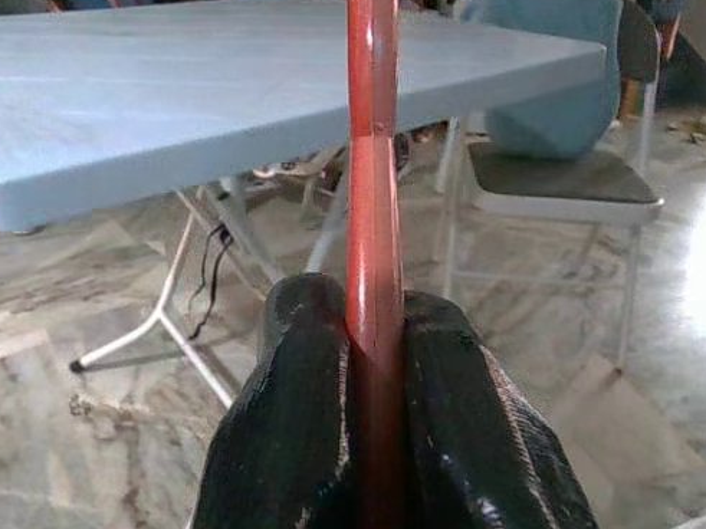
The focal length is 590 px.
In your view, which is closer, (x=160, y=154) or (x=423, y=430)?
(x=423, y=430)

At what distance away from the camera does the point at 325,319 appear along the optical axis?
7.8cm

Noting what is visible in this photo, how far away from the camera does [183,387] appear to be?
122.7 cm

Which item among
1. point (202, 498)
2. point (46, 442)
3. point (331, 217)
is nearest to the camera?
point (202, 498)

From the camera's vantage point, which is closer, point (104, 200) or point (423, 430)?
point (423, 430)

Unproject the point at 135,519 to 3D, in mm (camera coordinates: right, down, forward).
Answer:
(-367, 431, 958)

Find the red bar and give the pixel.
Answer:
[373,150]

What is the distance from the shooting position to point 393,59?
100mm

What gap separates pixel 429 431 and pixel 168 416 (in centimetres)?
119.2

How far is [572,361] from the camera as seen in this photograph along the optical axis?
1.362 metres

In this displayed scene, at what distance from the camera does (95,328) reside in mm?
1369

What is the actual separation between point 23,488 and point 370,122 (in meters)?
1.149

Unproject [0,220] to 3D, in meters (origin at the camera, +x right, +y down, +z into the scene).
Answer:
(-0.254, -0.032, 0.408)

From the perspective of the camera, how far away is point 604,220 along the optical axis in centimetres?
117.2

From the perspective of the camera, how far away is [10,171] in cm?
40.9

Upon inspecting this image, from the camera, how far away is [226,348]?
52.62 inches

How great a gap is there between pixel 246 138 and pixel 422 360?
1.475 ft

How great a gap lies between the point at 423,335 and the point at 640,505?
1177mm
